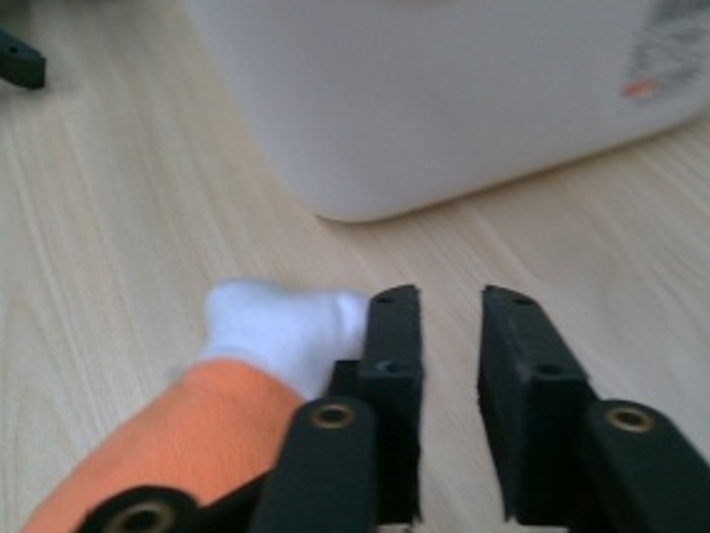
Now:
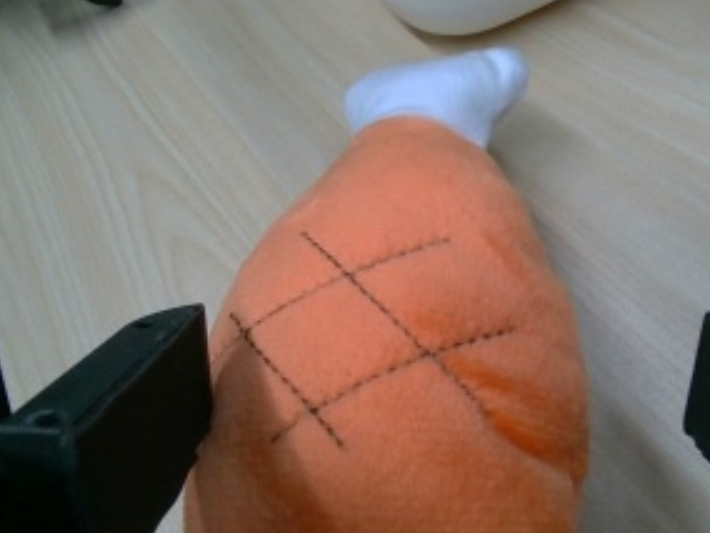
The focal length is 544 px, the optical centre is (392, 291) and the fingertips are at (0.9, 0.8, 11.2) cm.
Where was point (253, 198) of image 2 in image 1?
[112, 359]
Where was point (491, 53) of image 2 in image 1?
[342, 298]
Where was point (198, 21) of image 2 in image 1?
[112, 127]
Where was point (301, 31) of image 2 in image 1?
[205, 167]
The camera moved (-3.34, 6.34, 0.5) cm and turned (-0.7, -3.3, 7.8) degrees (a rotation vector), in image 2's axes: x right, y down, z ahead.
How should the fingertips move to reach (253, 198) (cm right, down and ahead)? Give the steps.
In image 1: (112, 359)
Lens distortion: small
Without the rotation = (112, 359) rotated by (0.7, 3.3, -7.8) degrees = (162, 385)
Disparity in y = 385 − 198 = 187 px
Pixels from centre = 385 − 291 = 94 px
Depth = (focal length × move down − pixels from centre × move ahead) ÷ disparity = (544 × 6.34 − 94 × 0.5) ÷ 187 = (3448.96 − 47) ÷ 187 = 3401.96 ÷ 187 = 18.2 cm
Right of the camera = (x − centre x) × depth ÷ focal length = (253 − 392) × 18.2 ÷ 544 = -4.7 cm
Down from the camera = (y − centre y) × depth ÷ focal length = (198 − 291) × 18.2 ÷ 544 = -3.1 cm
Offset = (right, down, depth) − fingertips = (-4.7, -3.1, 18.2) − (0.9, 0.8, 11.2) = (-5.6, -3.9, 7.0) cm
Is that point where the fingertips would close? no
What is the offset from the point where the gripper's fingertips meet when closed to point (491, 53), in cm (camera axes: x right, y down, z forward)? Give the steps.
In image 1: (342, 298)
Lens distortion: small
Without the rotation = (342, 298) rotated by (0.7, 3.3, -7.8) degrees = (374, 296)
Disparity in y = 296 − 53 = 243 px
Pixels from centre = 296 − 291 = 5 px
Depth = (focal length × move down − pixels from centre × move ahead) ÷ disparity = (544 × 6.34 − 5 × 0.5) ÷ 243 = (3448.96 − 2.5) ÷ 243 = 3446.46 ÷ 243 = 14.2 cm
Right of the camera = (x − centre x) × depth ÷ focal length = (491 − 392) × 14.2 ÷ 544 = 2.6 cm
Down from the camera = (y − centre y) × depth ÷ focal length = (53 − 291) × 14.2 ÷ 544 = -6.2 cm
Offset = (right, down, depth) − fingertips = (2.6, -6.2, 14.2) − (0.9, 0.8, 11.2) = (1.7, -7.0, 3.0) cm
Is that point where the fingertips would close? no
